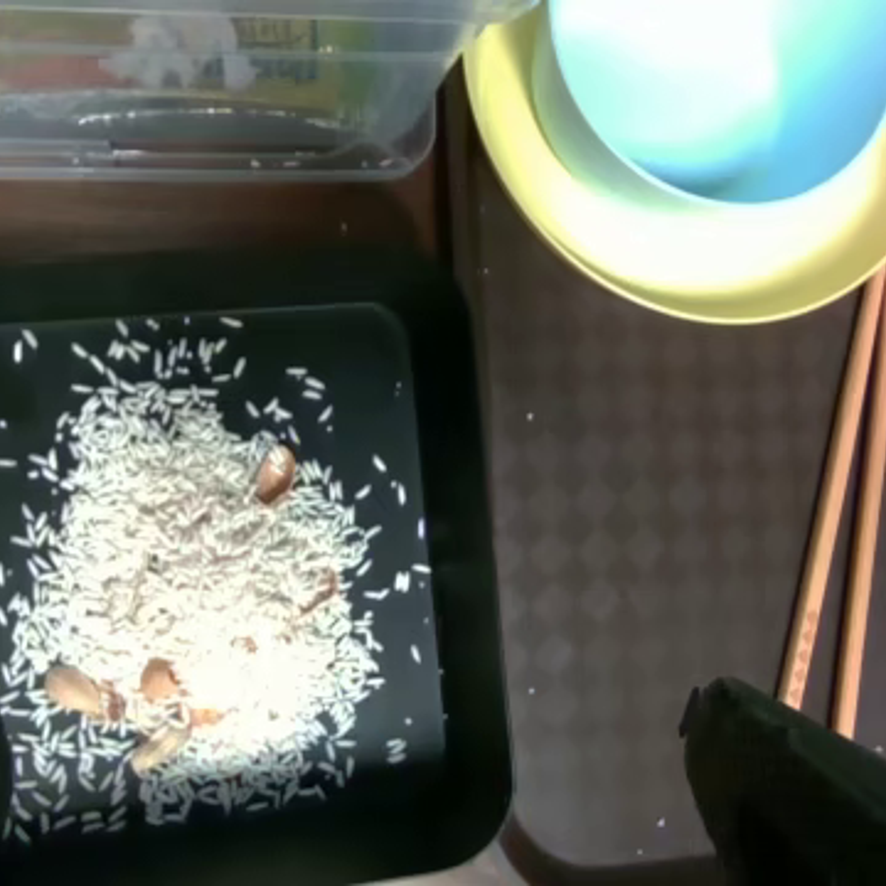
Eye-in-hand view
I need to know whether the blue bowl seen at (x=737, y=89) is less than 14 centimetres from the hand's fingertips. (yes/no)
=> No
If we only count the gripper's forward direction, how far is the yellow plate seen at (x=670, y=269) from the fingertips? Round it. Say it as you would aloud.
=> Twenty-two centimetres
Should the end effector go left or right so it's aligned with the yellow plate?
=> Right
